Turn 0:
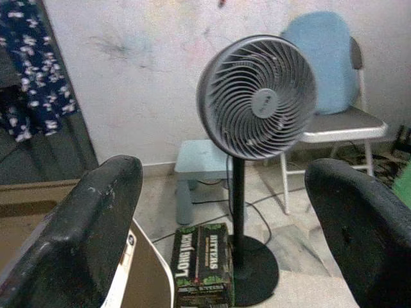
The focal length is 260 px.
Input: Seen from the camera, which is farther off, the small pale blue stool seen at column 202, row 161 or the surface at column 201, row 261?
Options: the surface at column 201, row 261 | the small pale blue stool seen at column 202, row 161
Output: the small pale blue stool seen at column 202, row 161
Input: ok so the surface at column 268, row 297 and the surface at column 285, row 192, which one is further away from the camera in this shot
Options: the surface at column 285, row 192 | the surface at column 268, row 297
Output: the surface at column 285, row 192
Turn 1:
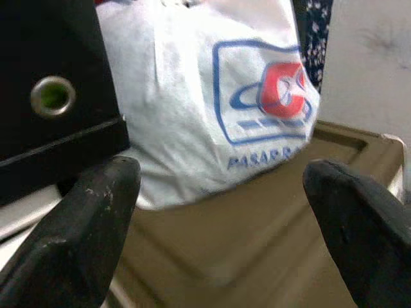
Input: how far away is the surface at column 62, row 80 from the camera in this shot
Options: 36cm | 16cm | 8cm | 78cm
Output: 16cm
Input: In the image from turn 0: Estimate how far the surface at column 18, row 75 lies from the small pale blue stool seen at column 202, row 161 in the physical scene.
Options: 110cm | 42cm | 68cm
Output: 68cm
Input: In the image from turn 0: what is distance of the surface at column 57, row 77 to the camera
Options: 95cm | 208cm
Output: 95cm
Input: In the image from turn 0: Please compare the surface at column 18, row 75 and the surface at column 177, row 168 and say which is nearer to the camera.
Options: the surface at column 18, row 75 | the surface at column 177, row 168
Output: the surface at column 18, row 75
